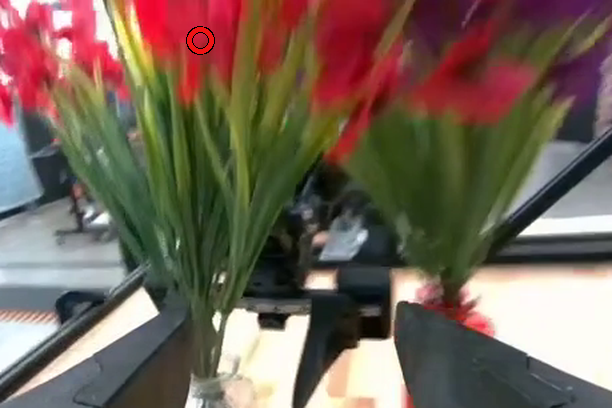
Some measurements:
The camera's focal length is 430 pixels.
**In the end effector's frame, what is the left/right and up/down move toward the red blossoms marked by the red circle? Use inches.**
1.1 to the left / 2.7 up

